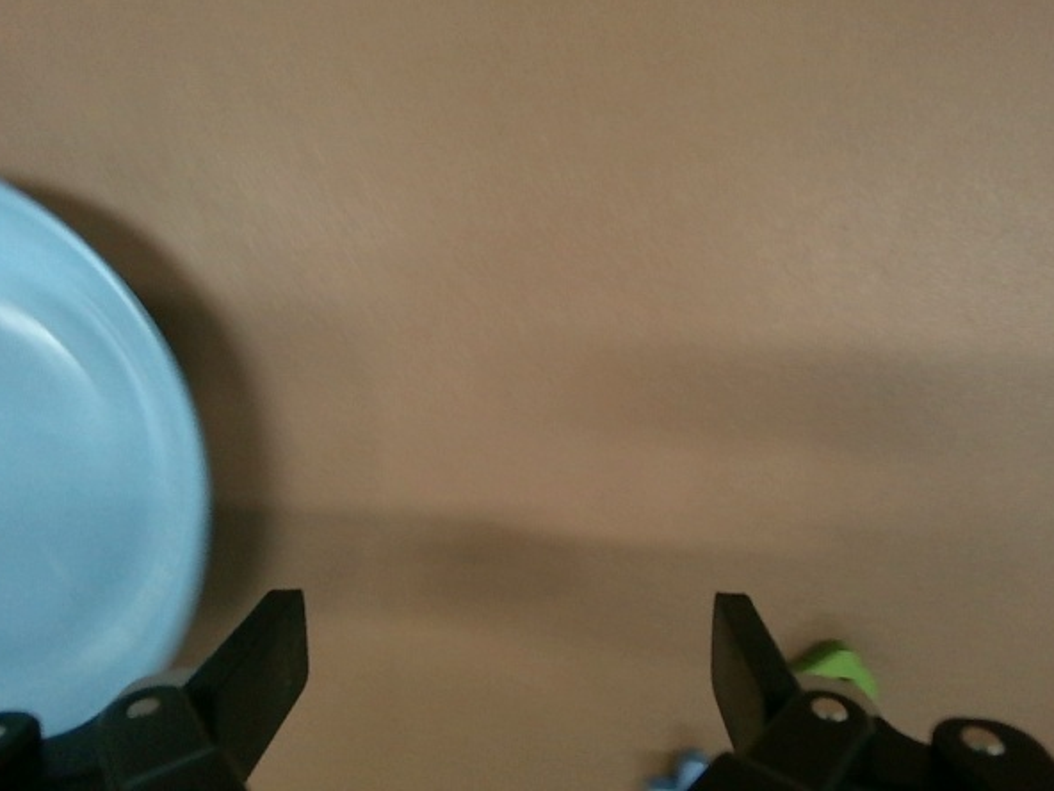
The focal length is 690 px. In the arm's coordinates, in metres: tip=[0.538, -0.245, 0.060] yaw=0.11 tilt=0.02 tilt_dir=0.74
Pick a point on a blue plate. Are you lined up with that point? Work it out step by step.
Blue plate: pixel (93, 505)
Going straight down, the gripper lands at: (518, 540)
Error right in the image ≈ -0.138 m
Error up in the image ≈ 0.016 m
Image right, in the arm's axes = (cos(yaw), sin(yaw)) = (cos(0.11), sin(0.11)) = (0.994, 0.110)
Image up, in the arm's axes = (-sin(yaw), cos(yaw)) = (-0.110, 0.994)
Move = error right · image right + error up · image up = -0.138 · (0.994, 0.110) + 0.016 · (-0.110, 0.994) = (-0.139, 0.001) m
New position = tip + move = (0.538, -0.245) + (-0.139, 0.001) = (0.399, -0.244) m
Distance to move = √((-0.139)² + 0.001²) = 0.139 m
Lined up (within 0.02 m)? 0.139 ≥ 0.02, so no
